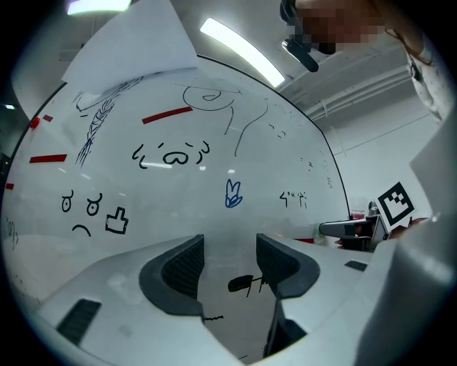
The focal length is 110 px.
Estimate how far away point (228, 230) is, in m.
0.118
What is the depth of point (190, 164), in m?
0.125
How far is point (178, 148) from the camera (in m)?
0.125
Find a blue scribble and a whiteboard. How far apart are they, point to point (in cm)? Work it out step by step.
Blue scribble: pixel (233, 200), depth ≈ 13.4 cm
Whiteboard: pixel (164, 156), depth ≈ 11.4 cm
Offset in the image plane ≈ 9.7 cm
Depth offset = 13.4 - 11.4 = 2.0 cm
Distance = sqrt(offset in the image plane^2 + depth offset^2) = sqrt(9.7^2 + 2.0^2) = 9.9 cm
